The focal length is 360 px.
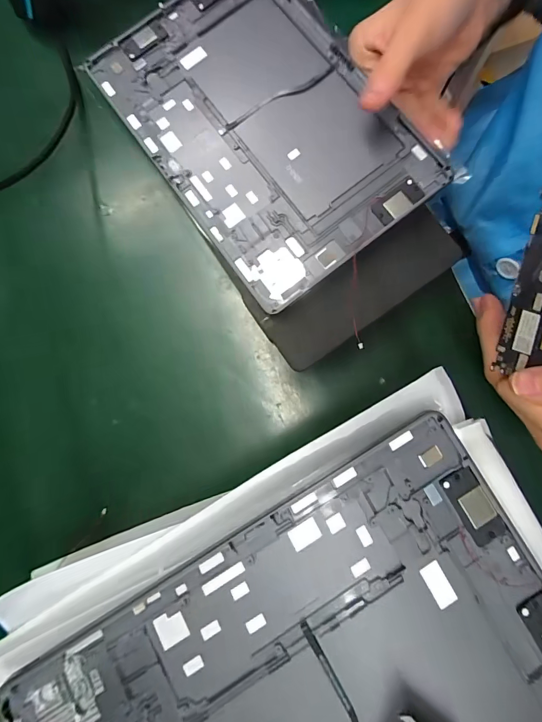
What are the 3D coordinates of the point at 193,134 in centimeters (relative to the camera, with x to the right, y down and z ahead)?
(-6.0, -17.9, 25.6)

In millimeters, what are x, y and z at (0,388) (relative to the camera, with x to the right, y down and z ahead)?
(-197, 13, 292)

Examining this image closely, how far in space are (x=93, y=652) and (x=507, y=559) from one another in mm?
214

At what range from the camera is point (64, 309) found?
290 mm

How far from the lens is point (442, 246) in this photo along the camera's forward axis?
0.818 feet

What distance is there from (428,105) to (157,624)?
1.233 ft

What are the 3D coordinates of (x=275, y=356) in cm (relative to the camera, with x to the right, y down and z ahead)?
(0.5, -0.9, 27.3)

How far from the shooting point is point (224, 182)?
25.5 centimetres

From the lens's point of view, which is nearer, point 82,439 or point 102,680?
point 102,680

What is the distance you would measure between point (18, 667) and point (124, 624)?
0.05 m

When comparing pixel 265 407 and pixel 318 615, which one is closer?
pixel 318 615

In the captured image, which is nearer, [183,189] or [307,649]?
[307,649]

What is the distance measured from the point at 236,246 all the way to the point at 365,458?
0.16m

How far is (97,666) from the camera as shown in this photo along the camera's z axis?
215 millimetres

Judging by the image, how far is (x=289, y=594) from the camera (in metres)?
0.21

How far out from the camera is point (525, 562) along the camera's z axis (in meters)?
0.20

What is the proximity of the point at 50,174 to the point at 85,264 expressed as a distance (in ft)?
0.25

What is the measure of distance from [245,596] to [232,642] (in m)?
0.02

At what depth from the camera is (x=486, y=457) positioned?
0.21 m

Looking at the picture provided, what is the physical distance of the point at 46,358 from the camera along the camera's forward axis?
11.44 inches

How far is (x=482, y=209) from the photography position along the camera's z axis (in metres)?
0.27
